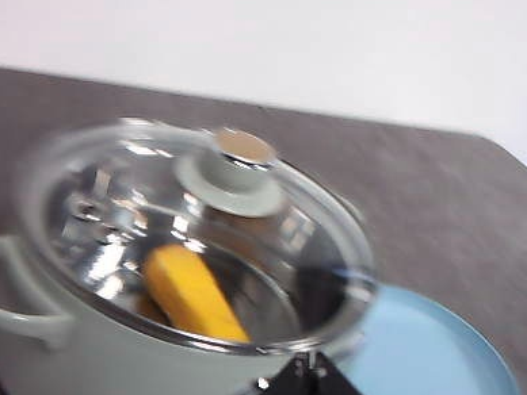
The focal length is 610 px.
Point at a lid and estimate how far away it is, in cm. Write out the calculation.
Pixel: (92, 206)
Edge pixels: (19, 218), (371, 255)
Apparent size = √((371 − 19)² + (255 − 218)²) = 354 px
True size ≈ 23.6 cm
Distance from the camera = focal length × true size ÷ apparent size = 610 × 23.6 ÷ 354 = 40.7 cm
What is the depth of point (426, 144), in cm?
109.1
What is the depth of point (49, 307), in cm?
31.6
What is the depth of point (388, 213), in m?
0.816
